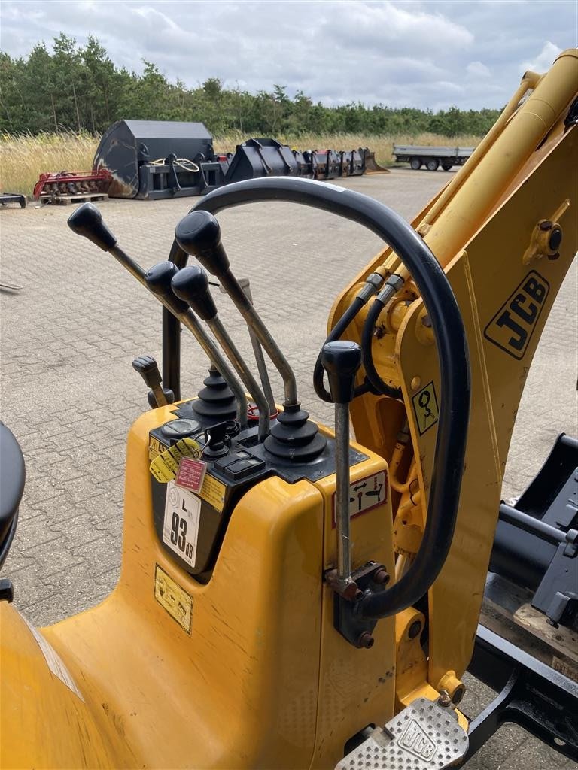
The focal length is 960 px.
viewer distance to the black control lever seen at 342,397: 1.09 metres.
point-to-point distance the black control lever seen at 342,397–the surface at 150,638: 0.54 metres.
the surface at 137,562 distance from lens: 1.43 metres.
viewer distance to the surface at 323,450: 1.28 metres.
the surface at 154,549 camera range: 1.38 metres.
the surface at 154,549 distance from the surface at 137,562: 0.06 metres.
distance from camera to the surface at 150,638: 1.41 metres.
